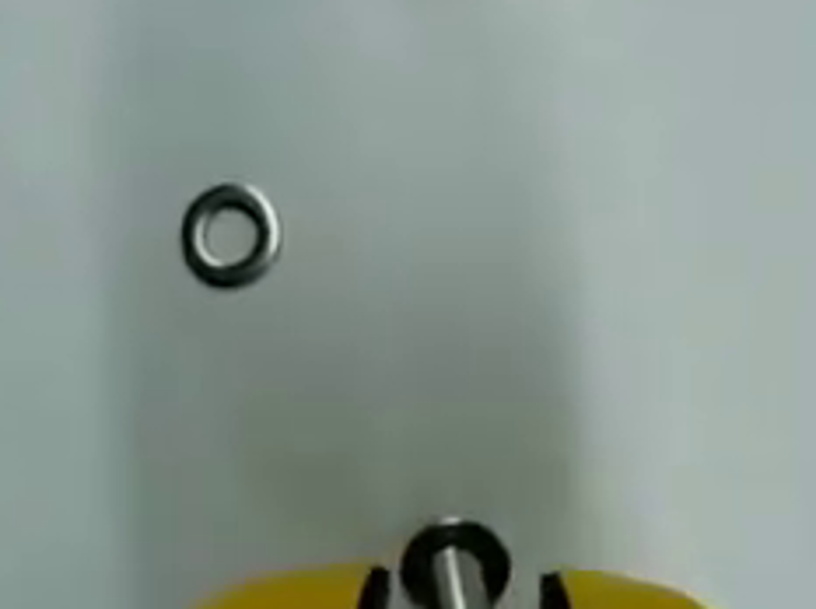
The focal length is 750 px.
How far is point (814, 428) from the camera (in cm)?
13.3
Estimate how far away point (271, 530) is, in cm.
12.9
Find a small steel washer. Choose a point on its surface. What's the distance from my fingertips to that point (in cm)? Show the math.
Where the fingertips would meet: at (455, 590), depth ≈ 12.5 cm
Small steel washer: at (222, 271), depth ≈ 13.4 cm
Ahead = object depth − fingertip depth = 13.4 − 12.5 = 0.9 cm
Right of the fingertips ≈ -4.3 cm
Down from the fingertips ≈ -5.8 cm
Distance = √(ahead² + right² + down²) = √(0.9² + (-4.3)² + (-5.8)²) = 7.3 cm
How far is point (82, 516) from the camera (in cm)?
12.8
